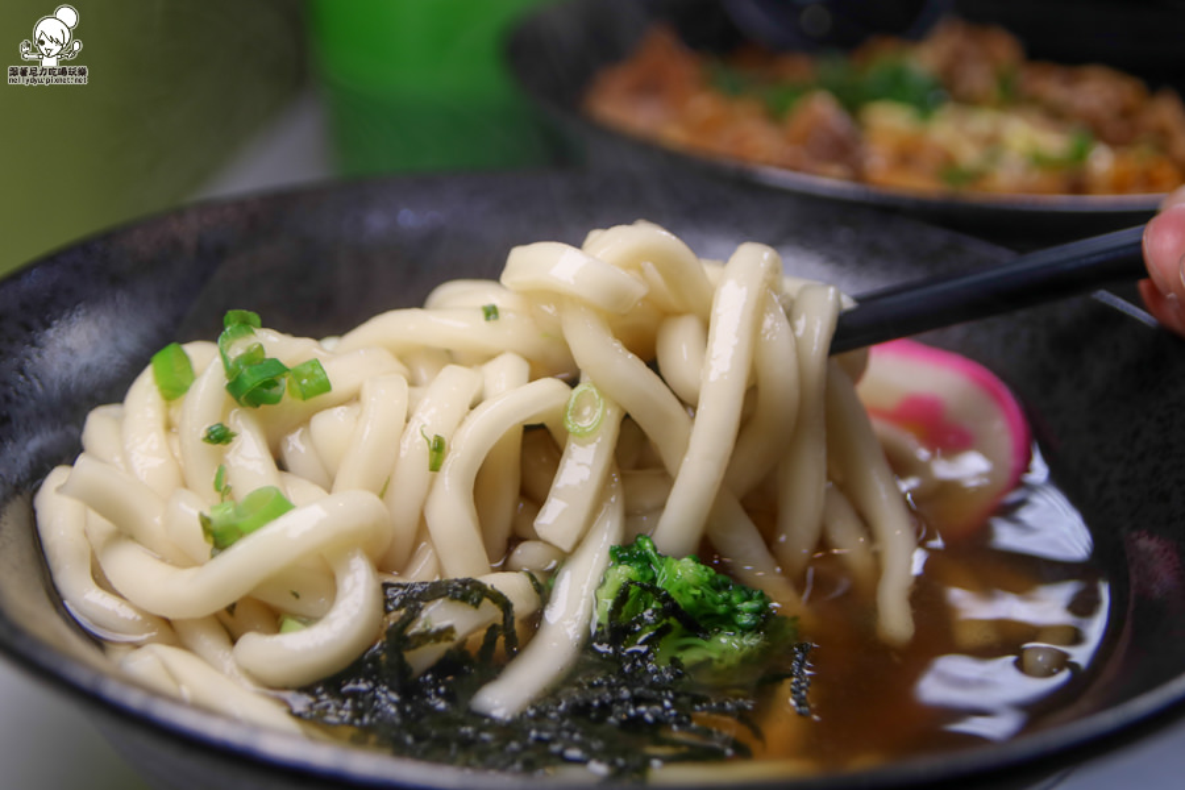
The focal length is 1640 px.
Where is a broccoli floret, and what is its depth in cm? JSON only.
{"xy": [691, 615], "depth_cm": 21.5}
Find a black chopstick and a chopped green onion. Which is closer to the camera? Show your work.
Black chopstick: at (992, 289), depth ≈ 23.4 cm
Chopped green onion: at (242, 516), depth ≈ 20.9 cm
Compare the depths: 20.9 < 23.4
Closer to the camera: chopped green onion
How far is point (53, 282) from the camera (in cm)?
24.3
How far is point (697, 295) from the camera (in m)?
0.233
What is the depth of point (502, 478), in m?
0.229
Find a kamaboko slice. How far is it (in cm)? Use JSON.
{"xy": [947, 432], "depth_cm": 27.0}
